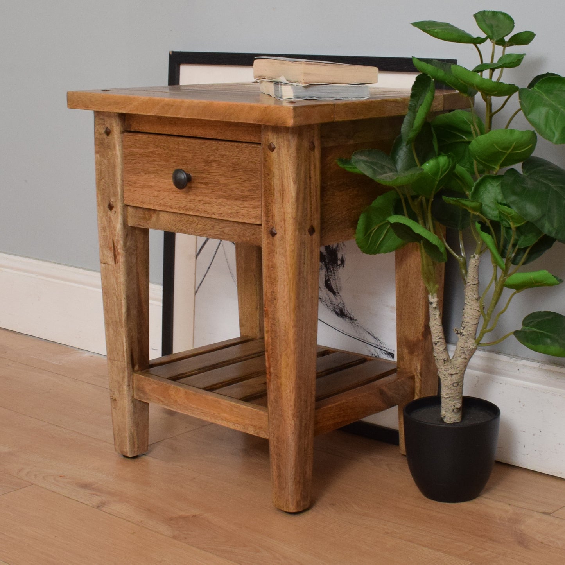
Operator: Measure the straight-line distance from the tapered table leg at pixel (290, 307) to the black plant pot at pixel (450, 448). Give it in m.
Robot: 0.297 m
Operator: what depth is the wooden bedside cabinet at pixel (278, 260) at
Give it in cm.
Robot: 159.9 cm
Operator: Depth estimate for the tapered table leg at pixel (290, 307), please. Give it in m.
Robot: 1.605 m
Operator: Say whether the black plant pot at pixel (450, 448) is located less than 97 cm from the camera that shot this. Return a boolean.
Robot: False
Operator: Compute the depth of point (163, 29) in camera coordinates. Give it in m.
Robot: 2.196 m
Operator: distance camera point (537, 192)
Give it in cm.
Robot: 154.1 cm
